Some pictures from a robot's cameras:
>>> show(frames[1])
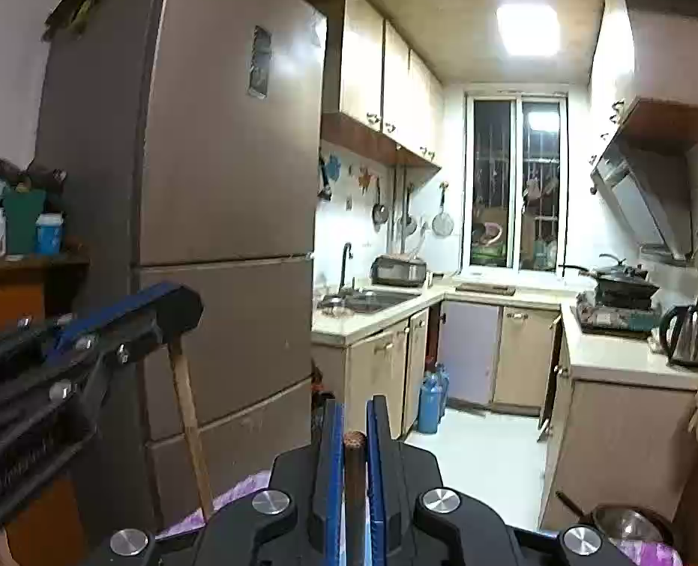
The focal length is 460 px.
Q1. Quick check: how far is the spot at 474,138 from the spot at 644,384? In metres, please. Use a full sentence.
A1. The distance separating the spot at 474,138 and the spot at 644,384 is roughly 2.5 meters.

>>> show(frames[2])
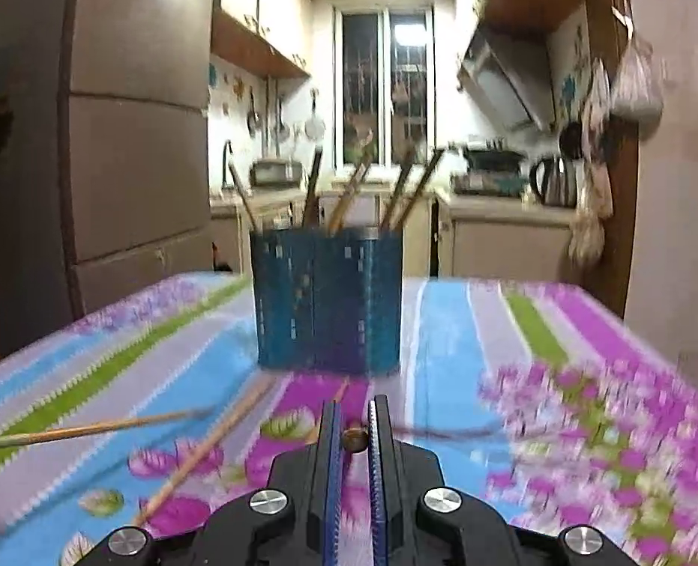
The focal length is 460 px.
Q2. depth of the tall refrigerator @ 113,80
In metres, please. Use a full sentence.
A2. The distance from the camera to the tall refrigerator @ 113,80 is 0.8 meters.

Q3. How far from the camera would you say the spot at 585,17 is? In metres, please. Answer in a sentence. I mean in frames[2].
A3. The distance between the camera and the spot at 585,17 comes out to 1.4 meters.

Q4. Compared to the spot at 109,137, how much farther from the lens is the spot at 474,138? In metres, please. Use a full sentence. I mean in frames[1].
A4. The spot at 474,138 is more remote from the camera than the spot at 109,137 by 2.5 meters.

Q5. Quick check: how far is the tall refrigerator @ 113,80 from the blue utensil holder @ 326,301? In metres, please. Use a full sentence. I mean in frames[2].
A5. The tall refrigerator @ 113,80 and the blue utensil holder @ 326,301 are 0.8 meters apart.

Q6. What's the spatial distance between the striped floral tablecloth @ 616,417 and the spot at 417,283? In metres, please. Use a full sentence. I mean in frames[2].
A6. The distance from the striped floral tablecloth @ 616,417 to the spot at 417,283 is 0.5 meters.

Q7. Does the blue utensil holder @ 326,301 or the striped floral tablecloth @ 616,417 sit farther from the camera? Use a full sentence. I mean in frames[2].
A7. From the camera's viewpoint, the farther of the blue utensil holder @ 326,301 and the striped floral tablecloth @ 616,417 is the blue utensil holder.

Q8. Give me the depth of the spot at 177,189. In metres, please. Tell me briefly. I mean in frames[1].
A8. The spot at 177,189 sits 0.8 meters from the camera.

